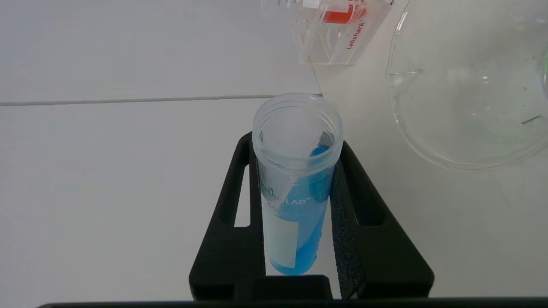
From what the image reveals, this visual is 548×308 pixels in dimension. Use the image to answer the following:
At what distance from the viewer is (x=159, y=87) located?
393 millimetres

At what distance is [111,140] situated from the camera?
1.143 feet

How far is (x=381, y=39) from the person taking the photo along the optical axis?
1.099 feet

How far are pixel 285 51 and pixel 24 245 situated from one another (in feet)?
1.433

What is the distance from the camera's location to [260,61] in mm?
456

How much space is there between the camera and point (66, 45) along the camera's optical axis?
1.271ft

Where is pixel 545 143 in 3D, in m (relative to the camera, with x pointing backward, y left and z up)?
(-0.157, -0.157, 0.005)

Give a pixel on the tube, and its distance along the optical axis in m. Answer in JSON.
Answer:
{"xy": [296, 188], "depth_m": 0.107}

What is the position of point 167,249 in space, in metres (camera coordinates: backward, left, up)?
(-0.312, 0.118, -0.111)

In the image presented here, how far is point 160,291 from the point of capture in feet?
0.960

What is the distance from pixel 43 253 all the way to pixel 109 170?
105mm

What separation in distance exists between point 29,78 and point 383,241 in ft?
1.513

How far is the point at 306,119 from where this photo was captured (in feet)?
0.413

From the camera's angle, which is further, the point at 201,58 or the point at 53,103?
the point at 201,58

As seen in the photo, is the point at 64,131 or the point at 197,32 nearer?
the point at 64,131

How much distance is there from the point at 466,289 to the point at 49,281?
0.400 metres

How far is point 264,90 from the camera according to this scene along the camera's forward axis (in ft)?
1.426
